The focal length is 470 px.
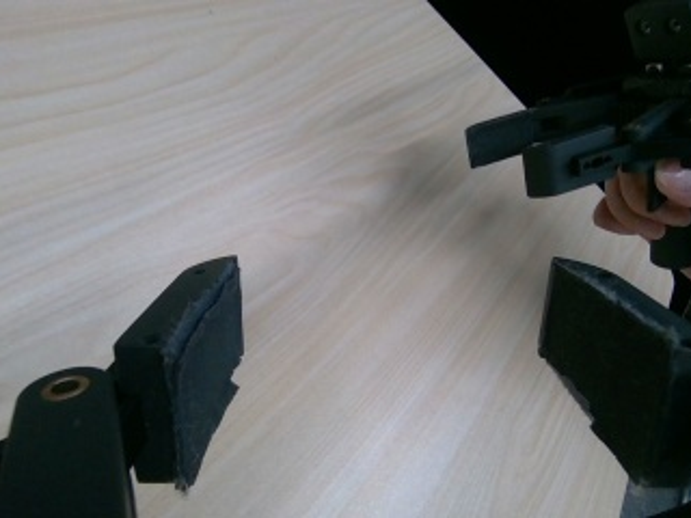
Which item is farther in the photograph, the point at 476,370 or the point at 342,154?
the point at 342,154

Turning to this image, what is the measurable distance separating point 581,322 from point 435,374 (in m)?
0.182

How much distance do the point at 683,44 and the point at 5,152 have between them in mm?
318

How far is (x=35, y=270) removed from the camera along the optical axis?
0.183m

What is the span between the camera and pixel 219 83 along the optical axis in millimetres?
277

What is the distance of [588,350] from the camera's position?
7.5 centimetres

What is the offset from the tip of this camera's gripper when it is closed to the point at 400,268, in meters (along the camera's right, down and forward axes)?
(0.021, -0.002, 0.162)

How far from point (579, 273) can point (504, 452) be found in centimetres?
20.3

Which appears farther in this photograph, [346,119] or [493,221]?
[493,221]

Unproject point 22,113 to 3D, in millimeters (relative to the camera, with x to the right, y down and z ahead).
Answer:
(-145, -65, 211)

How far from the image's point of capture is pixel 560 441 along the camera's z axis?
26.9 cm

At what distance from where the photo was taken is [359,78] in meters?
0.347

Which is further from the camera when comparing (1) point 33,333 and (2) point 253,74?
(2) point 253,74

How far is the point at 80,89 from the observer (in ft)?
0.757

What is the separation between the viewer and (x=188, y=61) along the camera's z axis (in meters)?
0.274

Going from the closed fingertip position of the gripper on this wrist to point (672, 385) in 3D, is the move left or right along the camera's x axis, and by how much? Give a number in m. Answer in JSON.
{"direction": "right", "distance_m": 0.030}

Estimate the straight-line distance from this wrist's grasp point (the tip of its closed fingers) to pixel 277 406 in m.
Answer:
0.113

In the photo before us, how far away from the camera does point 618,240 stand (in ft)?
1.365

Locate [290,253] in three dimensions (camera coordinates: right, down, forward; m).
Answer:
(-0.028, -0.003, 0.244)

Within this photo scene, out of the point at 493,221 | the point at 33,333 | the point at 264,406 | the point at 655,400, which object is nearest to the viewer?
the point at 655,400

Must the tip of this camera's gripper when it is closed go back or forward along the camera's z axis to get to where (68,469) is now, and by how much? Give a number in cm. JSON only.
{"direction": "back", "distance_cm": 6.2}

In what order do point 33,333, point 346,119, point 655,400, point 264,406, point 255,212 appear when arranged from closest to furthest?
point 655,400 → point 33,333 → point 264,406 → point 255,212 → point 346,119

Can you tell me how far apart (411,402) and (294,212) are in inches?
4.62

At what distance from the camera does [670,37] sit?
0.232m

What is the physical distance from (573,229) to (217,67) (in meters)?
0.303

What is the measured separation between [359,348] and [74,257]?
5.26 inches

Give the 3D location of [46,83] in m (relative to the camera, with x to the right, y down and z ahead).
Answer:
(-0.142, -0.084, 0.224)
